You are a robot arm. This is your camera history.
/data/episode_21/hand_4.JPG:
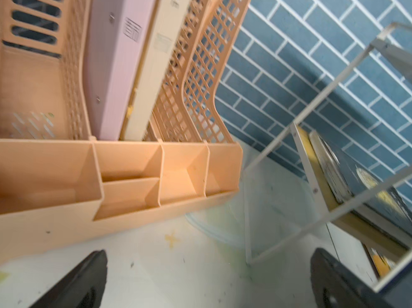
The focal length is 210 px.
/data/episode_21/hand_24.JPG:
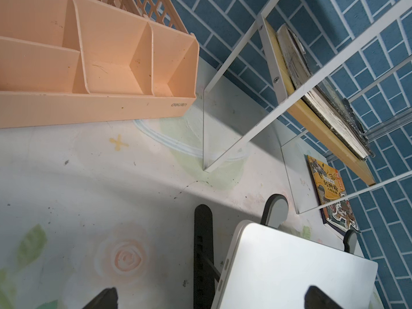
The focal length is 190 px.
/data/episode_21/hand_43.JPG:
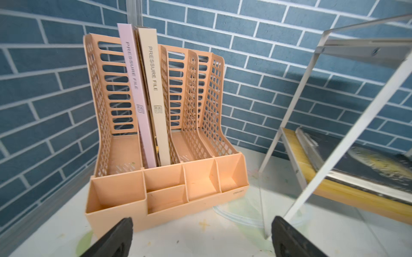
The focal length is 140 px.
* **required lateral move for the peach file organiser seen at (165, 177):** left
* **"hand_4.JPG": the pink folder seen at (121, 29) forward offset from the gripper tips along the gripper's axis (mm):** 116
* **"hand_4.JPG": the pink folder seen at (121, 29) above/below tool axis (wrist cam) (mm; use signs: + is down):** -80
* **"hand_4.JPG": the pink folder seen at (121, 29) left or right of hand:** left
